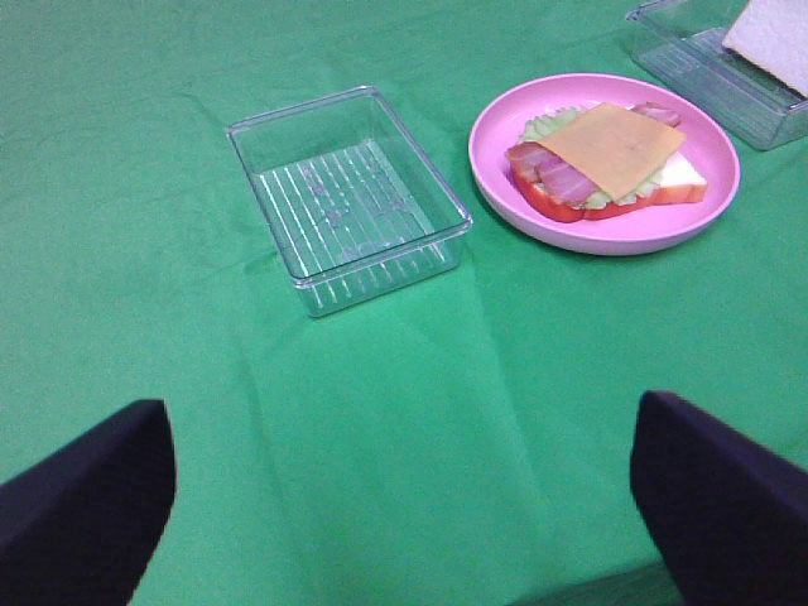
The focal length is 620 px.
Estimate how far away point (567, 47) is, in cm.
66.1
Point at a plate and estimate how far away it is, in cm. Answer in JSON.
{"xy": [654, 227], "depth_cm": 47.9}
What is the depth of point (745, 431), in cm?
37.8
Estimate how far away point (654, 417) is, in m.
0.112
